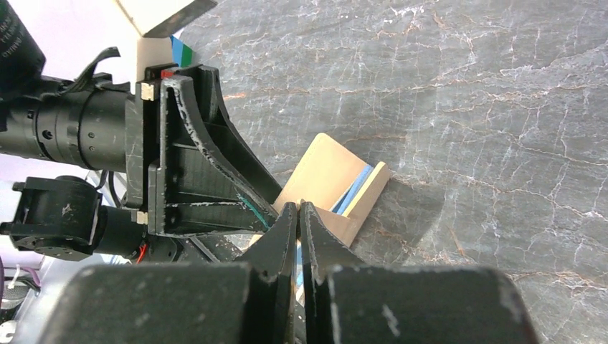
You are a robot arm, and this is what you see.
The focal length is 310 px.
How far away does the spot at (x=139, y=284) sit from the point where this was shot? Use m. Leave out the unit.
0.032
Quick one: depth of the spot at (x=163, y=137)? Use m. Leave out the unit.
0.171
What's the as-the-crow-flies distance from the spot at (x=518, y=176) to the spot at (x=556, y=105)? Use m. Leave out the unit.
0.056
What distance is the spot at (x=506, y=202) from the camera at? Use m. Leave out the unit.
0.210
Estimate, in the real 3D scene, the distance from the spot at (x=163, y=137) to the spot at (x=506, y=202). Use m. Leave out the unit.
0.223
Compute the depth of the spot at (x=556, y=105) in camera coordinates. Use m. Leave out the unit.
0.211
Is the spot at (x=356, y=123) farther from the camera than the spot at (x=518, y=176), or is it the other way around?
spot at (x=356, y=123)
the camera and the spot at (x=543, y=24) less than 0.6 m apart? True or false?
true
